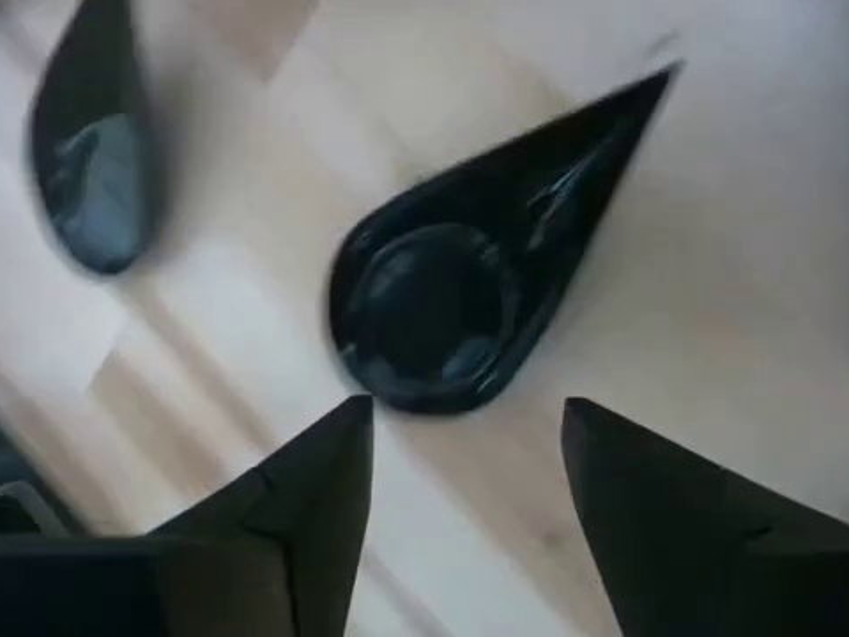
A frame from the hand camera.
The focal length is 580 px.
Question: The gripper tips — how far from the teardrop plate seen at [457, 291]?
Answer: 3.2 cm in a straight line.

